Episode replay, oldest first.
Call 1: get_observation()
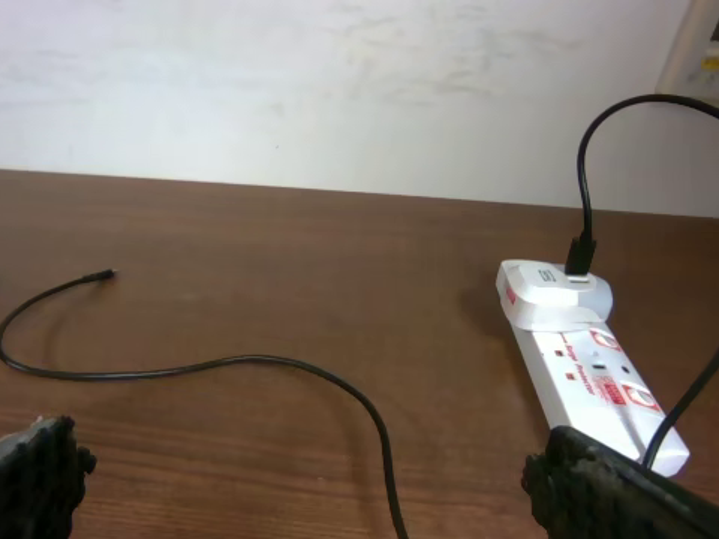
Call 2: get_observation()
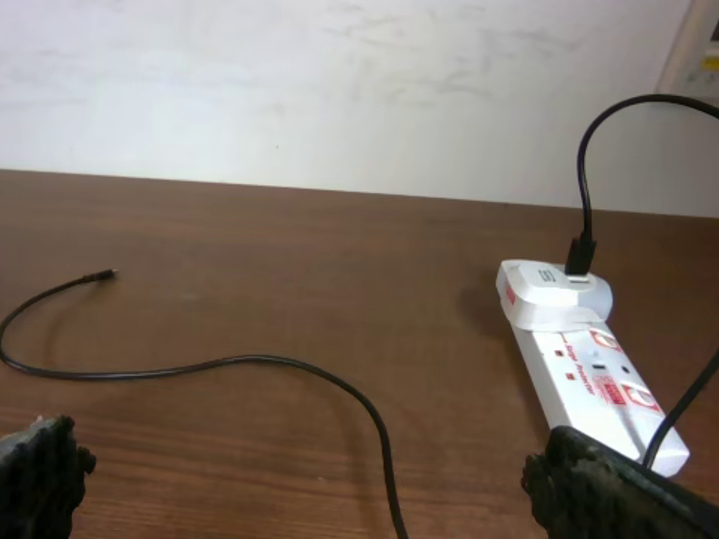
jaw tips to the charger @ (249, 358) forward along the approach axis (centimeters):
21.7
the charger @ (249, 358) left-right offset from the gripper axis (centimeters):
4.7 to the left
